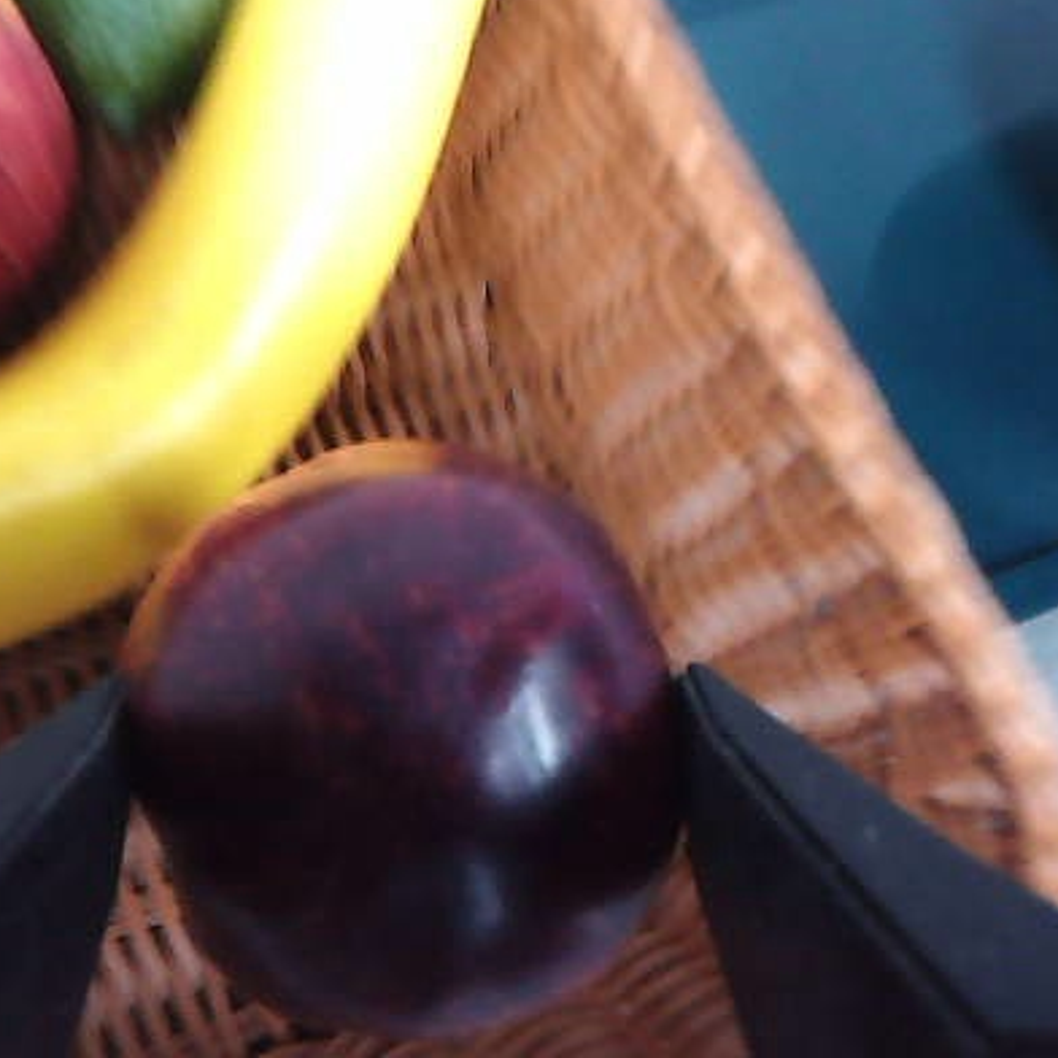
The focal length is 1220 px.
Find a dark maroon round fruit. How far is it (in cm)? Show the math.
Pixel: (403, 705)
Edges: (162, 839), (653, 643)
Size in the image = √((653 − 162)² + (839 − 643)²) = 529 px
Real size ≈ 4.9 cm
Distance from the camera = focal length × real size ÷ size in the image = 1220 × 4.9 ÷ 529 = 11.3 cm
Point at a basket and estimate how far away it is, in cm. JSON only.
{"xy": [600, 317], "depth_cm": 21.9}
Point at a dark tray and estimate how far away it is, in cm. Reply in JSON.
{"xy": [902, 71], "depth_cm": 28.6}
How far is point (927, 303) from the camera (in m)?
0.264
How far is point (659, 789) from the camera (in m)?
0.111
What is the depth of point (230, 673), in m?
0.108
